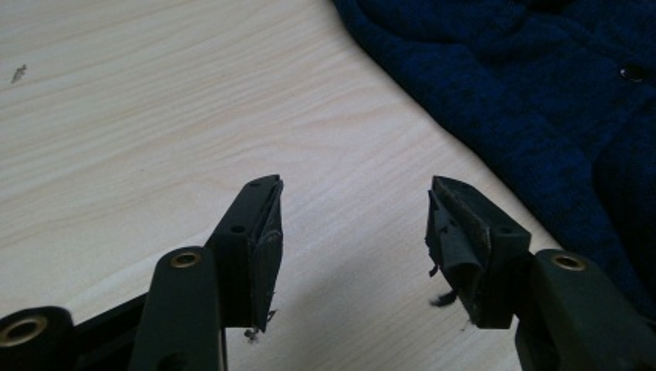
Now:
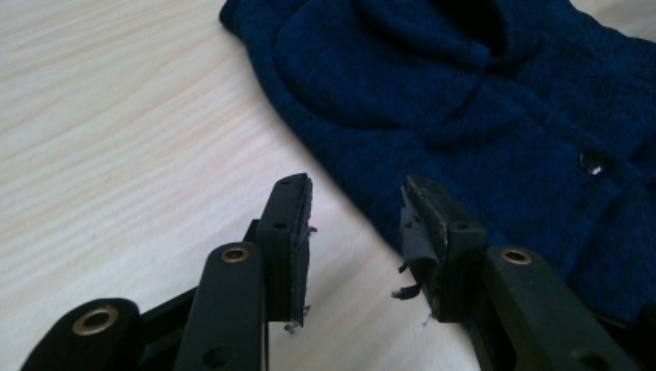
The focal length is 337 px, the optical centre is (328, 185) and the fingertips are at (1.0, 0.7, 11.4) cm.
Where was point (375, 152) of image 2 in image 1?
[434, 57]
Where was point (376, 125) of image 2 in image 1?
[436, 40]
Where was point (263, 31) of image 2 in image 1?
out of view
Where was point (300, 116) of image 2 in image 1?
[374, 32]
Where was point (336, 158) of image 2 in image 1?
[402, 60]
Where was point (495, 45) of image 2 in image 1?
out of view
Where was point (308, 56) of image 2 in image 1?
out of view
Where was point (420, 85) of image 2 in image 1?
[474, 11]
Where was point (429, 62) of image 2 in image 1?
out of view
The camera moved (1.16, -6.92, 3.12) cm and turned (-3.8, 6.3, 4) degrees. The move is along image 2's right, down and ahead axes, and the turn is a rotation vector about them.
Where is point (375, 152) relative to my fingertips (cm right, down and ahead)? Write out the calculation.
Match in image 1: (434, 57)
Lens distortion: small
Without the rotation = (434, 57) rotated by (3.8, -6.3, -4) degrees = (387, 29)
Disparity in y = 29 − 152 = -123 px
Pixels from centre = 29 − 185 = -156 px
Depth = (focal length × move down − pixels from centre × move ahead) ÷ disparity = (337 × (-6.92) − (-156) × 3.12) ÷ (-123) = (-2332.04 − (-486.72)) ÷ (-123) = -1845.32 ÷ (-123) = 15.0 cm
Right of the camera = (x − centre x) × depth ÷ focal length = (375 − 328) × 15.0 ÷ 337 = 2.1 cm
Down from the camera = (y − centre y) × depth ÷ focal length = (152 − 185) × 15.0 ÷ 337 = -1.5 cm
From the fingertips = (right, down, depth) − fingertips = (2.1, -1.5, 15.0) − (1.0, 0.7, 11.4) = (1.1, -2.2, 3.6) cm
Between the fingers? no
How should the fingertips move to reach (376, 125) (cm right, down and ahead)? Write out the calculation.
Match in image 1: (436, 40)
Lens distortion: small
Without the rotation = (436, 40) rotated by (3.8, -6.3, -4) degrees = (388, 11)
Disparity in y = 11 − 125 = -114 px
Pixels from centre = 11 − 185 = -174 px
Depth = (focal length × move down − pixels from centre × move ahead) ÷ disparity = (337 × (-6.92) − (-174) × 3.12) ÷ (-114) = (-2332.04 − (-542.88)) ÷ (-114) = -1789.16 ÷ (-114) = 15.7 cm
Right of the camera = (x − centre x) × depth ÷ focal length = (376 − 328) × 15.7 ÷ 337 = 2.2 cm
Down from the camera = (y − centre y) × depth ÷ focal length = (125 − 185) × 15.7 ÷ 337 = -2.8 cm
From the fingertips = (right, down, depth) − fingertips = (2.2, -2.8, 15.7) − (1.0, 0.7, 11.4) = (1.2, -3.5, 4.3) cm
Between the fingers? no
